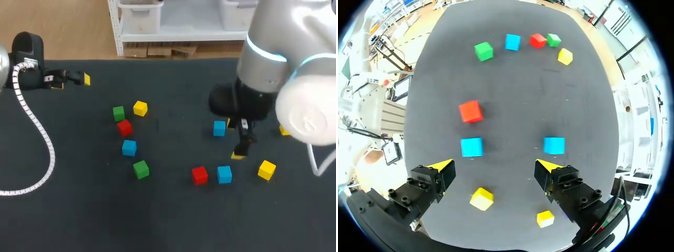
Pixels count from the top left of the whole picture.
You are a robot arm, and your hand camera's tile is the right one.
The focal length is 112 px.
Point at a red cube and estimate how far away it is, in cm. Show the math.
Pixel: (470, 111)
Endpoints: (461, 115), (481, 109)
Size in the image = √((481 - 461)² + (115 - 109)²) = 21 px
Physical size ≈ 3.5 cm
Distance from the camera = focal length · physical size / size in the image = 112 · 3.5 / 21 = 18.7 cm
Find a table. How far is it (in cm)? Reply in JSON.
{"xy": [511, 89], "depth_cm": 21.6}
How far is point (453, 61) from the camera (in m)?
0.224
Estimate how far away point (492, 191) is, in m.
0.189
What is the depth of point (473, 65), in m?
0.222
